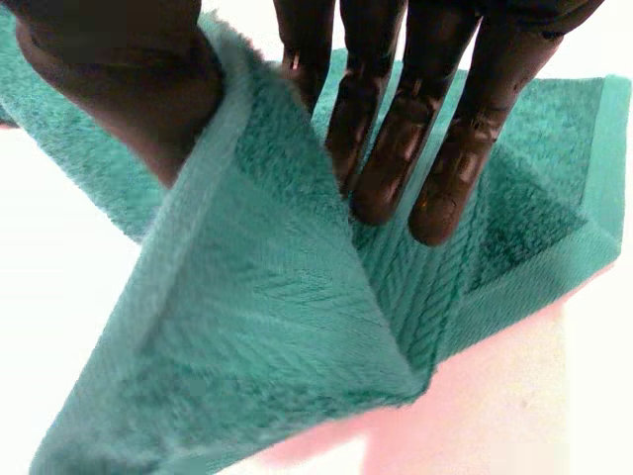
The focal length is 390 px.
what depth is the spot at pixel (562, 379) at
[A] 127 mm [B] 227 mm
[A] 127 mm
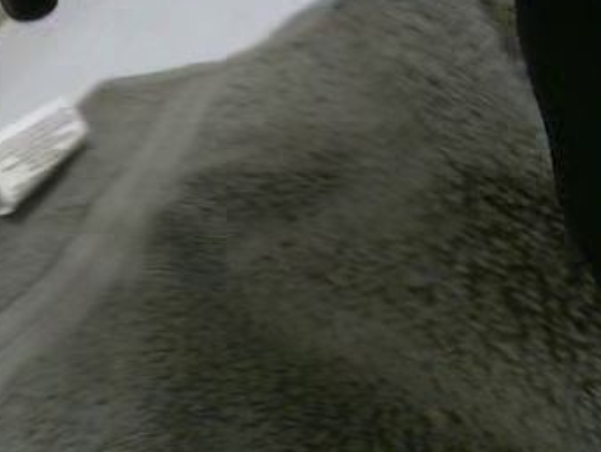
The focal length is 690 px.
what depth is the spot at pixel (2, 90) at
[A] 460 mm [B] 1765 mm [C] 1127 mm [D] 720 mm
[A] 460 mm
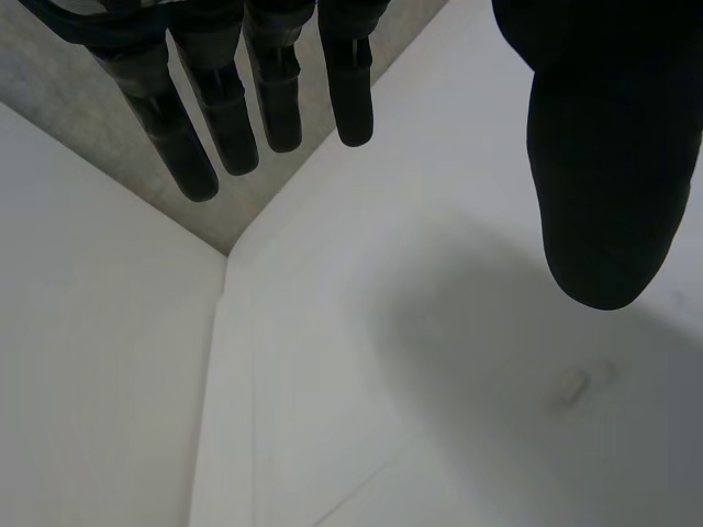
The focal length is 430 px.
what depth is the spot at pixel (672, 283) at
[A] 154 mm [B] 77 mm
[A] 154 mm
